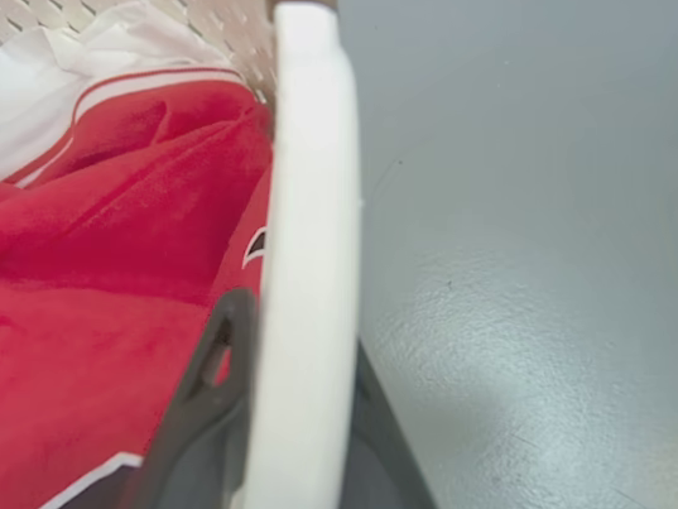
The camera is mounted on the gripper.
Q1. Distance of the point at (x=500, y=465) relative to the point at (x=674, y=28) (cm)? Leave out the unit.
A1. 15.8

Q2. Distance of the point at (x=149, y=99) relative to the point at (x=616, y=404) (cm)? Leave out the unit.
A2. 17.5

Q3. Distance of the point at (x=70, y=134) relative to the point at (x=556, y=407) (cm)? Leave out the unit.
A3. 18.1

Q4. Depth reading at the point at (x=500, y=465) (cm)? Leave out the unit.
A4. 21.2

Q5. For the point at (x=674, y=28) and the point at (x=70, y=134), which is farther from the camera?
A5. point at (x=674, y=28)

